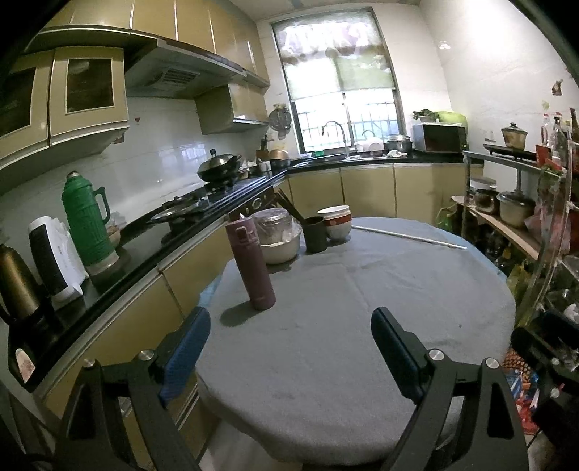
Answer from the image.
**For this image, determine the depth of the point at (473, 251).**
0.505 meters

**Relative to the camera, is the point at (410, 101) nearer than the counter at pixel (145, 246)? If it isn't there, say "None".**
no

**Give a pixel on a maroon flask, and its distance along the optical axis in metres. If it isn't there, say "None".**
(252, 268), 0.466 meters

